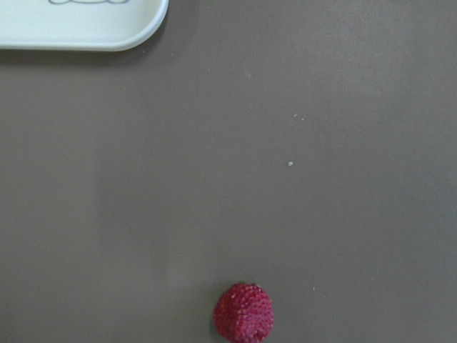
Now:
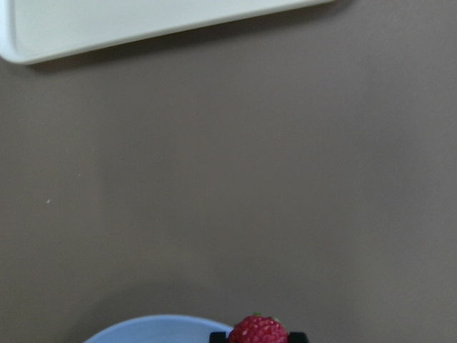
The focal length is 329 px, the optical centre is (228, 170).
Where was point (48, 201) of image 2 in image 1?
out of view
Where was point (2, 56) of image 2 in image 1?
out of view
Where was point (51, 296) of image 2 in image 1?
out of view
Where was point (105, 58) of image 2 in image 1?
out of view
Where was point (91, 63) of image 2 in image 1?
out of view
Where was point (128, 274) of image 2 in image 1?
out of view
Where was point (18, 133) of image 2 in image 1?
out of view
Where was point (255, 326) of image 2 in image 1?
moved
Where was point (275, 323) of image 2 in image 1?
moved
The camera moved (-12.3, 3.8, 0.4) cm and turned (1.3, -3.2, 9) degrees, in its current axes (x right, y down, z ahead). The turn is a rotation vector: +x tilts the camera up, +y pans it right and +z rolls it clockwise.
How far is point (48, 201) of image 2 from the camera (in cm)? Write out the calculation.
Match in image 1: out of view, so can't triangulate
Estimated depth ≈ 27.5 cm
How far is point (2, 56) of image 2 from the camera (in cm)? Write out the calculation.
Match in image 1: out of view, so can't triangulate
Estimated depth ≈ 28.7 cm
